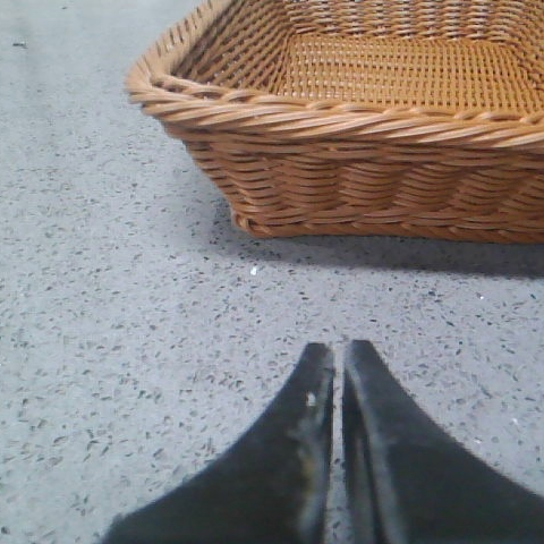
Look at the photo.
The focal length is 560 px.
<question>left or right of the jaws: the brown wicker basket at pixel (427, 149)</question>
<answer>Right</answer>
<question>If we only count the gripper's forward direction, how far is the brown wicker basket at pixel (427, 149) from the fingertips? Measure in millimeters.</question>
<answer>Around 86 millimeters</answer>
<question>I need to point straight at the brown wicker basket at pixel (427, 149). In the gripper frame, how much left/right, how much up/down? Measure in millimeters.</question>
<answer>31 millimeters to the right and 38 millimeters up</answer>
